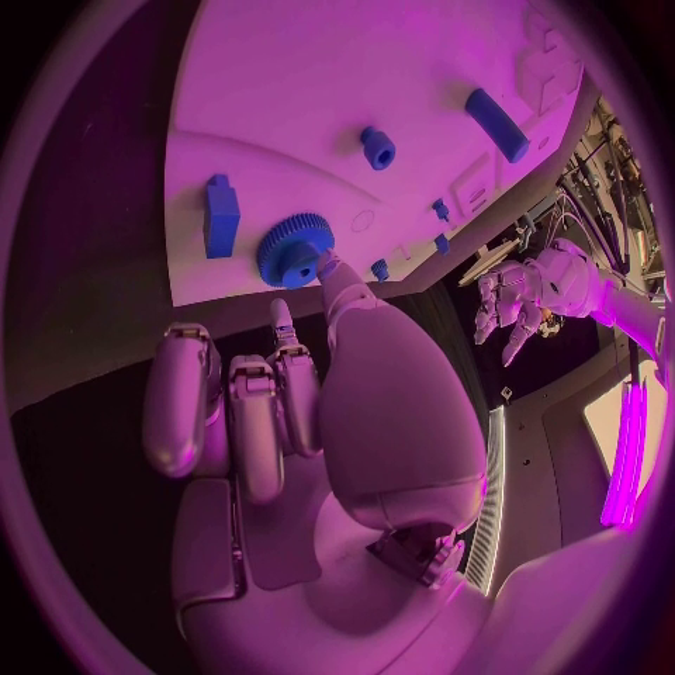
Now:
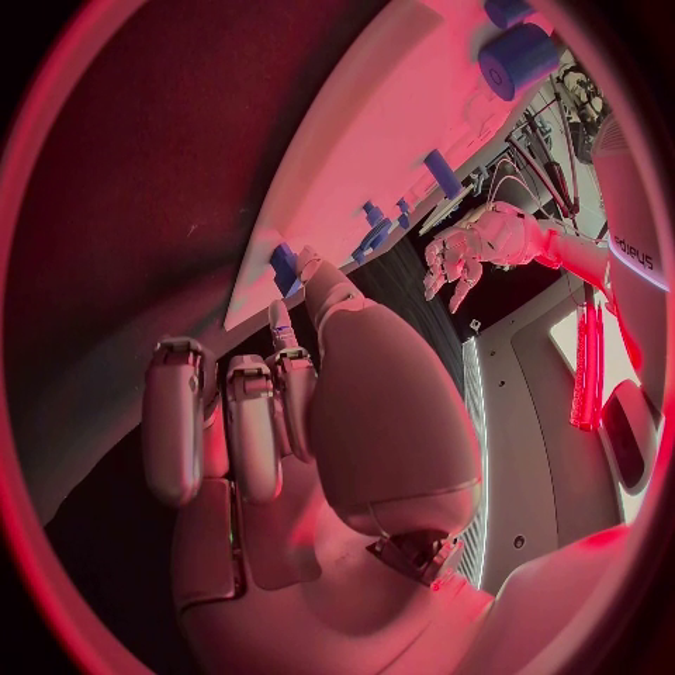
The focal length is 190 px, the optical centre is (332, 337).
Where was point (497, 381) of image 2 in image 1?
[521, 459]
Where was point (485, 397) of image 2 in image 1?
[507, 475]
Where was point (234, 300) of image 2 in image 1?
[173, 260]
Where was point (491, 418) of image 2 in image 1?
[510, 498]
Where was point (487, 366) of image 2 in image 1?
[513, 441]
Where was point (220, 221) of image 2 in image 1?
[119, 116]
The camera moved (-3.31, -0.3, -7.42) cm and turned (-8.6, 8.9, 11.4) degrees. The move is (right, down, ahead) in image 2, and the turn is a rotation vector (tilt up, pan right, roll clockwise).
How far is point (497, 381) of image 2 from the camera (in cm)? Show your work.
Match in image 1: (521, 459)
Lens distortion: too large to triangulate
Depth by eye ≈ 166.3 cm
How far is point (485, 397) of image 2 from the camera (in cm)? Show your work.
Match in image 1: (507, 475)
Lens distortion: too large to triangulate
Depth by eye ≈ 167.3 cm
